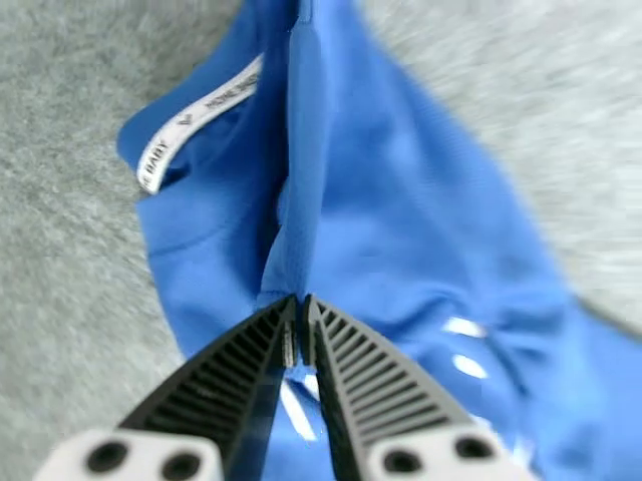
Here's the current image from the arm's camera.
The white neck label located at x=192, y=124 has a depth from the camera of 6.9 inches.
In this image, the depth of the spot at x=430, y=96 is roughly 7.6 inches.
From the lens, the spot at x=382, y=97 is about 7.3 inches away.
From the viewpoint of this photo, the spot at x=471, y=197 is 7.6 inches away.
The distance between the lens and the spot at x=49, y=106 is 7.1 inches.
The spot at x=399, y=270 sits 7.6 inches from the camera.
